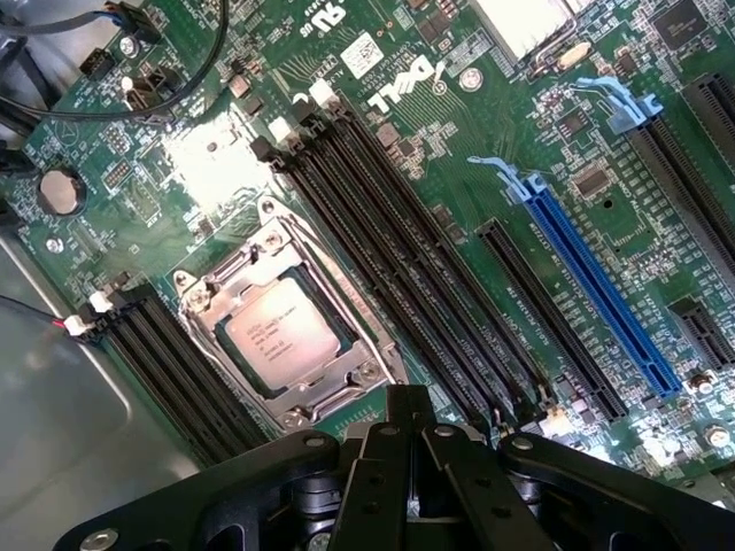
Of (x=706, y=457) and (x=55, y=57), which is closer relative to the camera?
(x=706, y=457)

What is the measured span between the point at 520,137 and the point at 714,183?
6.7 centimetres

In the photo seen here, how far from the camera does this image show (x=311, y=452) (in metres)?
0.101

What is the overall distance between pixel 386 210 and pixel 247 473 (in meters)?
0.111

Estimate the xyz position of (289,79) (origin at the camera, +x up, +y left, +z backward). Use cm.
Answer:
(7.9, 3.0, -17.6)

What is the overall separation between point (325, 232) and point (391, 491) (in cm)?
12.1

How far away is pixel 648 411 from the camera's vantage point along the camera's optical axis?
0.176 metres

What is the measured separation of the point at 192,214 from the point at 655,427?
0.693ft

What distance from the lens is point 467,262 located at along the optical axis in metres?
0.178

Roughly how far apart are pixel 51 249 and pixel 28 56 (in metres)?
0.093

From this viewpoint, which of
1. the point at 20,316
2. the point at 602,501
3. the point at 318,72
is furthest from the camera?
the point at 20,316

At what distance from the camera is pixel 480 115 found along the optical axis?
16.5cm

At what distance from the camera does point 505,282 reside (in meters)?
0.177

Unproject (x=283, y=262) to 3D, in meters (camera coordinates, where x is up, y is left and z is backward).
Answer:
(0.008, 0.035, -0.187)

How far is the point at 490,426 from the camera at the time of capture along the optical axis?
0.185 metres

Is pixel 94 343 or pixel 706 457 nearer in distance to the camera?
pixel 706 457

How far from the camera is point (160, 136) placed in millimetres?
194

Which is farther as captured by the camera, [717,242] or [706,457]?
[706,457]

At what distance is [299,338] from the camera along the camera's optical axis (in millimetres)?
193

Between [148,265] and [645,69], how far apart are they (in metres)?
0.215

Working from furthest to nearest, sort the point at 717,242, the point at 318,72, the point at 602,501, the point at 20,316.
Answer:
the point at 20,316 → the point at 318,72 → the point at 717,242 → the point at 602,501

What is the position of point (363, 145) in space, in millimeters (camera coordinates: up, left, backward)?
(51, 1, -171)

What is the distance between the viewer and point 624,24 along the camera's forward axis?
0.149 meters
